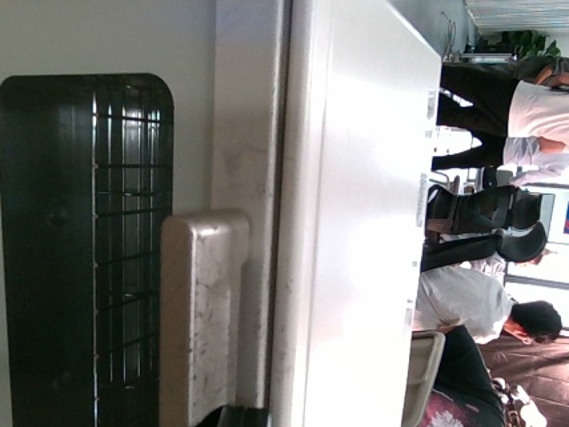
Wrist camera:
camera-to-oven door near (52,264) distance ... 246 mm
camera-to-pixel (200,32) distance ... 158 mm
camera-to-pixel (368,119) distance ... 196 mm
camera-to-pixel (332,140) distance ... 166 mm
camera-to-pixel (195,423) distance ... 139 mm
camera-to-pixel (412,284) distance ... 304 mm
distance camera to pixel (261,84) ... 149 mm
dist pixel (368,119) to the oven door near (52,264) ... 163 mm
